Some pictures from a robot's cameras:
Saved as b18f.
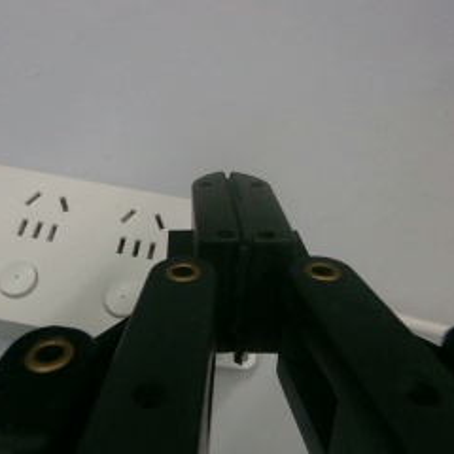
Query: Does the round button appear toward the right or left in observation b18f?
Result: left
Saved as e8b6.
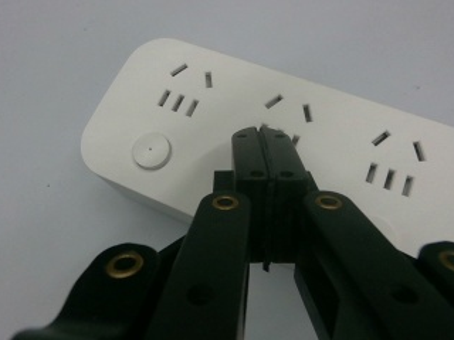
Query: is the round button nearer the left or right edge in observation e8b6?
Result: left
